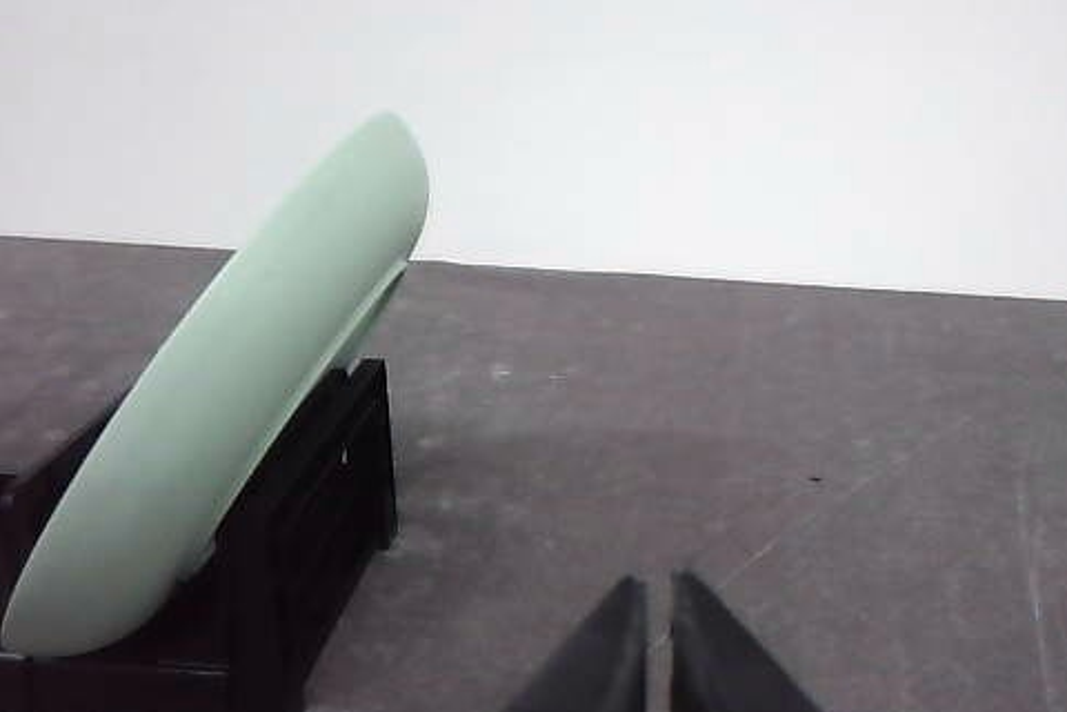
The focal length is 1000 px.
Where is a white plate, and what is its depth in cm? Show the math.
Position in the image: (294, 299)
Edge pixels: (35, 655), (411, 139)
Span in pixels = √((411 - 35)² + (655 - 139)²) = 638 px
Real span ≈ 17.4 cm
Depth = focal length · real span / span in pixels = 1000 · 17.4 / 638 = 27.3 cm
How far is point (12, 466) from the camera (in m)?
0.449
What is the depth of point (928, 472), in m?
0.482
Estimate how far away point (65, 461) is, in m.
0.315
